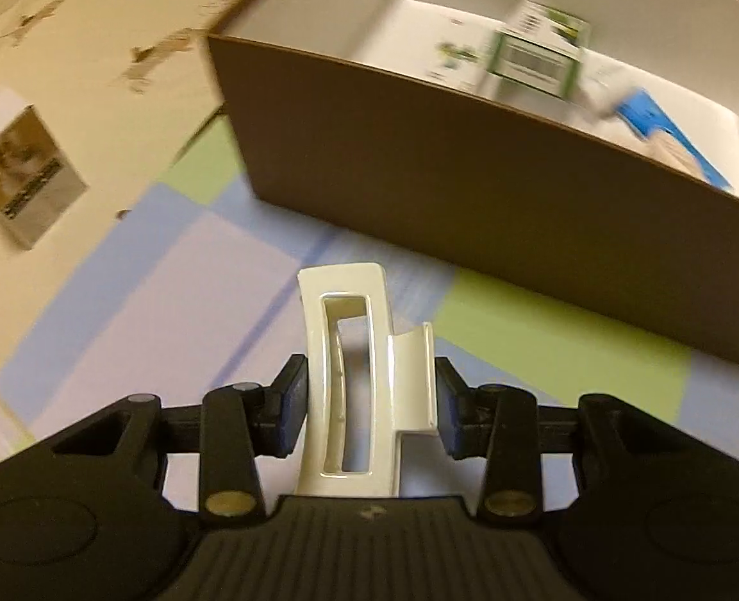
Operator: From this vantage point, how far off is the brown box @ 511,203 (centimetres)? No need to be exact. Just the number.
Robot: 19
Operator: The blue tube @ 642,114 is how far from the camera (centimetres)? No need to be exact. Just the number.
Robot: 30
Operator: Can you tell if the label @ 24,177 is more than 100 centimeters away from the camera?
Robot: Nope
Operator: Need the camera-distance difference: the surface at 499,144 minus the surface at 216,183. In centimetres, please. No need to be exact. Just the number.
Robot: -11
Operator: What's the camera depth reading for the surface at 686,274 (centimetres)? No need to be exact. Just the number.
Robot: 18
